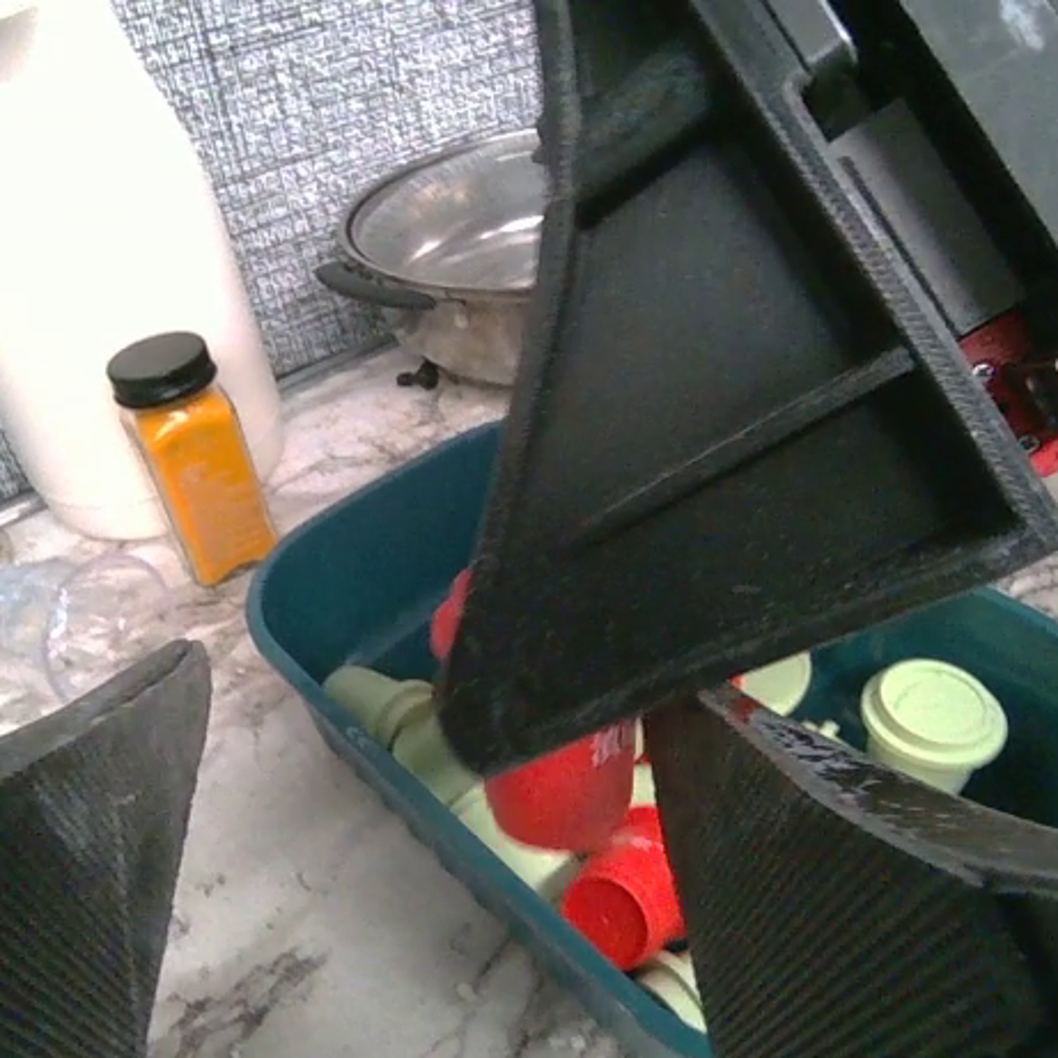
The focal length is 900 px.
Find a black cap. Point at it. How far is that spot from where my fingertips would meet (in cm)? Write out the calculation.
Where the fingertips would meet: pixel (392, 662), depth: about 15.0 cm
Black cap: pixel (164, 368), depth: about 35.8 cm
Ahead = object depth - fingertip depth = 35.8 - 15.0 = 20.8 cm
Right of the fingertips: about -10.0 cm
Down from the fingertips: about -9.2 cm
Total distance = sqrt(ahead^2 + right^2 + down^2) = sqrt(20.8^2 + (-10.0)^2 + (-9.2)^2) = 24.8 cm
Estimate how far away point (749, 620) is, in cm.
11.7
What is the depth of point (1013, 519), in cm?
9.6
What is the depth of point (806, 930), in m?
0.08
